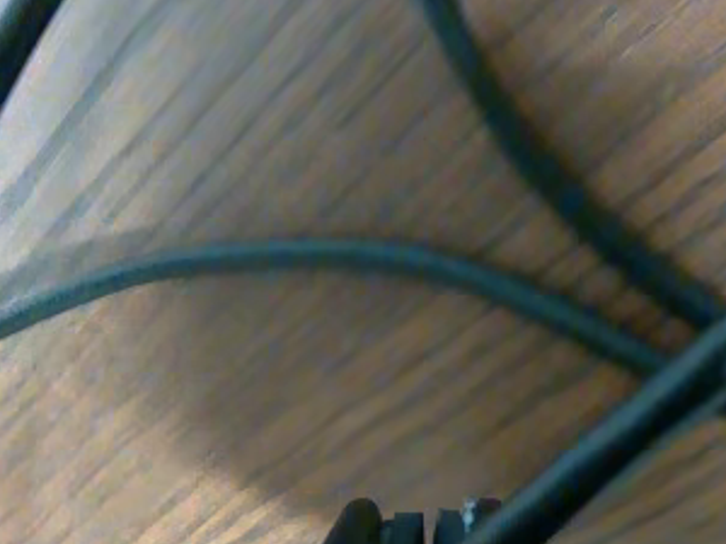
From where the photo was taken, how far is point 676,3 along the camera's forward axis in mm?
86

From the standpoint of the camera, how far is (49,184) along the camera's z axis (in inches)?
5.61

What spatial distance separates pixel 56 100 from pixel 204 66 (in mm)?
33

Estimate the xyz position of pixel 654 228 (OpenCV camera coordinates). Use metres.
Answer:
(0.035, -0.005, 0.092)

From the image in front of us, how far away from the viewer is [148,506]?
5.69 inches

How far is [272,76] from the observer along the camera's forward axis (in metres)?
0.115

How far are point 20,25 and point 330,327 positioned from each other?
76 mm

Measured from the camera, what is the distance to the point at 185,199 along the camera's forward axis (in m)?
0.127

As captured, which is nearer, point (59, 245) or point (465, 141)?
point (465, 141)

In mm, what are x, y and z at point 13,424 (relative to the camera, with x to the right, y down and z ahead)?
(-68, 30, 160)

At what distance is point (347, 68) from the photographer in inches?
4.29

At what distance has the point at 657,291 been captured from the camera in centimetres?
9.2

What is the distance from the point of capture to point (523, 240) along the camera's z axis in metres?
0.100

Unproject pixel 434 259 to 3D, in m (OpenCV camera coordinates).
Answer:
(0.010, -0.002, 0.106)

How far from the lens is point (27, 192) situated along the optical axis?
0.146 metres

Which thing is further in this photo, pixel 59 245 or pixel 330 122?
pixel 59 245

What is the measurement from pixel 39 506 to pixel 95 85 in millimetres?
84

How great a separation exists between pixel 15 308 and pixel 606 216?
0.112 meters

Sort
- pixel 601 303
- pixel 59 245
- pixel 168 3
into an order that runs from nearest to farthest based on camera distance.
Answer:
pixel 601 303 < pixel 168 3 < pixel 59 245

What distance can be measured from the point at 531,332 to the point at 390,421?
0.026 metres

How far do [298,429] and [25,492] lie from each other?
71mm

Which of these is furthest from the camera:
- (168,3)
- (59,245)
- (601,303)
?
(59,245)

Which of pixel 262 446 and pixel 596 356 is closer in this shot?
pixel 596 356
